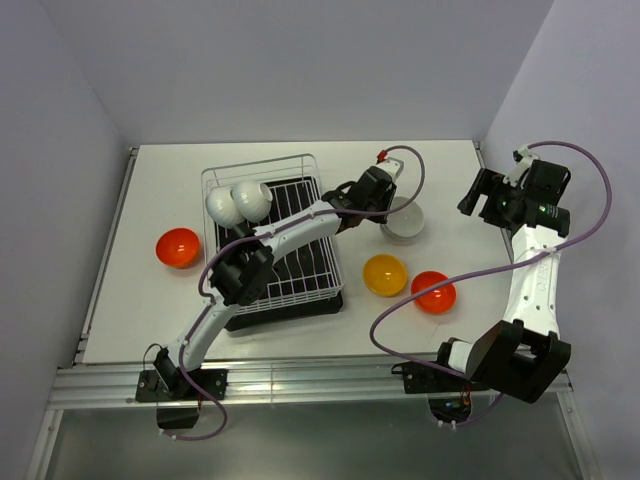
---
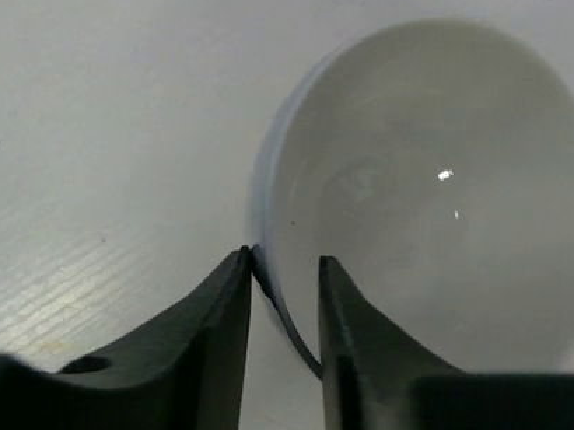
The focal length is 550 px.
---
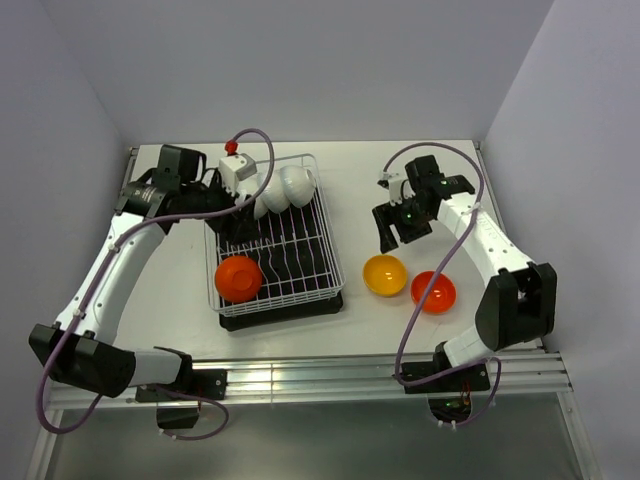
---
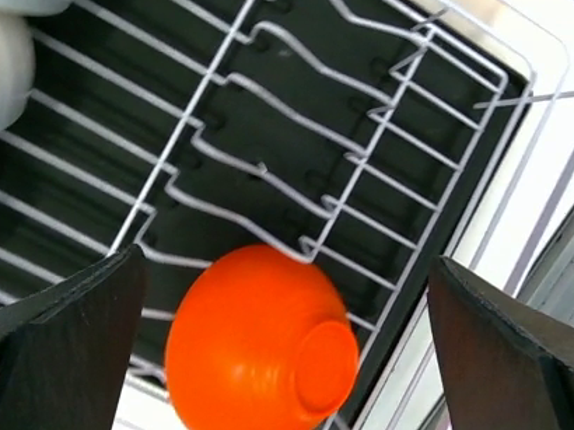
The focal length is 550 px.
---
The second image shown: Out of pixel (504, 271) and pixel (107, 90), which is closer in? Pixel (504, 271)
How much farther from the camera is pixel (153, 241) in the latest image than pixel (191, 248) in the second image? 0.129 m
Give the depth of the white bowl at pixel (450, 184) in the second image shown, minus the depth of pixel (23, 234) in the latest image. -0.127 m
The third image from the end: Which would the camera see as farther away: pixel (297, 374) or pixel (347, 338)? Pixel (297, 374)
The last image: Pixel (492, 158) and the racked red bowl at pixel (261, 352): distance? 0.224 m
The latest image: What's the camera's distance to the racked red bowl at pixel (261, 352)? 0.256 m
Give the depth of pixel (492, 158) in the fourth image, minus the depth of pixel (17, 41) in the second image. 0.153 m
